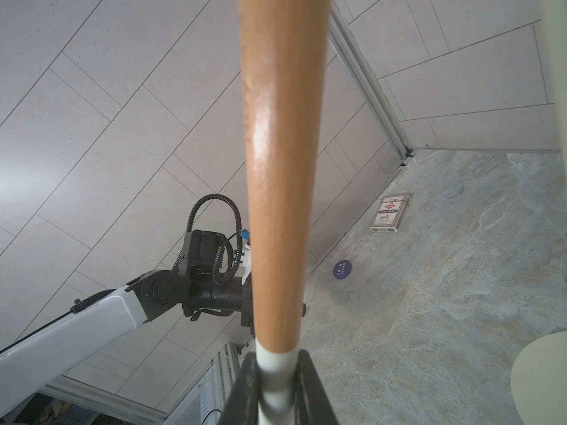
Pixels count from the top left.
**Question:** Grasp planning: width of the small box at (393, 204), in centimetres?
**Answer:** 6.4

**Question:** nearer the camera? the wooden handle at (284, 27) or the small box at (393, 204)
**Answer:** wooden handle

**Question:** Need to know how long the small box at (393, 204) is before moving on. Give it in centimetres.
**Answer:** 9.5

